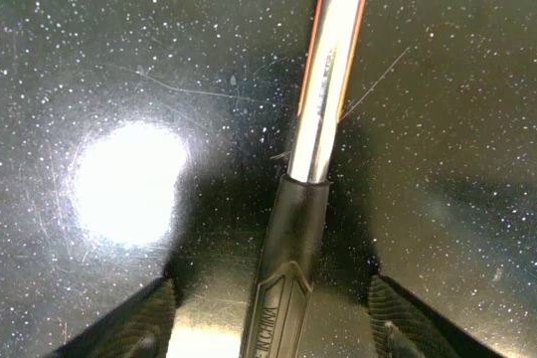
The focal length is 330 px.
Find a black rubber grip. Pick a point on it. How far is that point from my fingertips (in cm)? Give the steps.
Where the fingertips would meet: at (272, 282), depth ≈ 9.9 cm
Black rubber grip: at (291, 244), depth ≈ 8.5 cm
Forward = object depth - fingertip depth = 8.5 - 9.9 = -1.4 cm
Right of the fingertips ≈ 0.5 cm
Down from the fingertips ≈ -1.4 cm
Distance = √(forward² + right² + down²) = √((-1.4)² + 0.5² + (-1.4)²) = 2.0 cm
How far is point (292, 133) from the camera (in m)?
0.088
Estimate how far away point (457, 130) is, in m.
0.089
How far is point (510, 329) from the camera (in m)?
0.104
